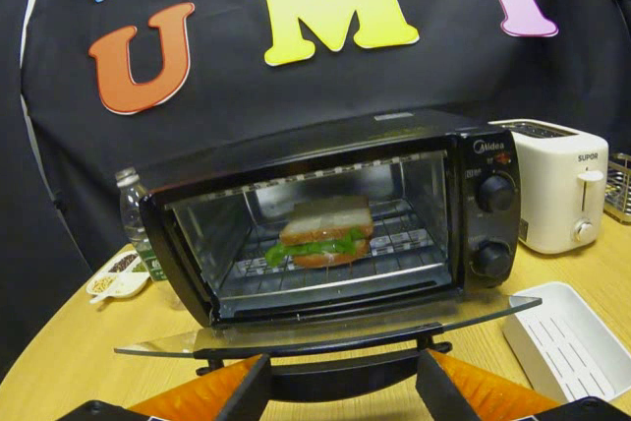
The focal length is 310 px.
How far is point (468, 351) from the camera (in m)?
0.253
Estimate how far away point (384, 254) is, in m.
0.346
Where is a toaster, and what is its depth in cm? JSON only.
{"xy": [560, 184], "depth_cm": 28.8}
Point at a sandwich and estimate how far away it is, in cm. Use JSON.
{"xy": [325, 233], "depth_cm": 32.9}
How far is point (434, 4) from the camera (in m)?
0.534
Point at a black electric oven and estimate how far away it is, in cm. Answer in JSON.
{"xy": [482, 190], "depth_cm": 24.1}
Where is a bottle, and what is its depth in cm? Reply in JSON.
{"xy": [132, 212], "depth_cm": 32.2}
